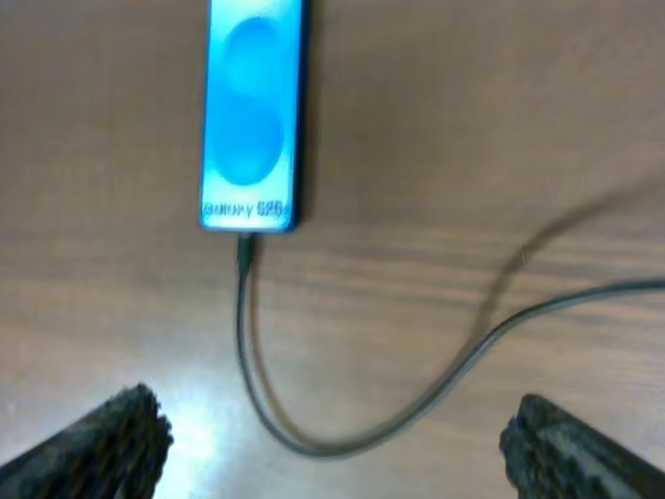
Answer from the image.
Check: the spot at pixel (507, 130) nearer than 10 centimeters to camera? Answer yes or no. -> No
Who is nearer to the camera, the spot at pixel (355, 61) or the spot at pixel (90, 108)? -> spot at pixel (355, 61)
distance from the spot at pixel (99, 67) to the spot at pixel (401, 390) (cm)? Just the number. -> 34.2
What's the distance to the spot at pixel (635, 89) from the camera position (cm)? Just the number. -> 19.0
